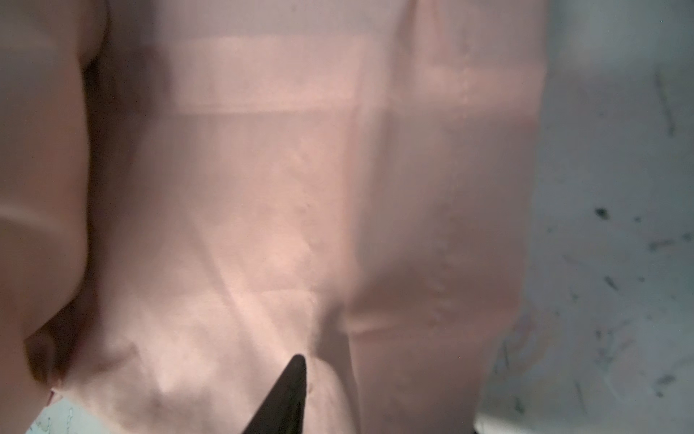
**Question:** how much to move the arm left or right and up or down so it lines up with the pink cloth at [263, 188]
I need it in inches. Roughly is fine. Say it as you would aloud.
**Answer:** One inch to the left, two inches up

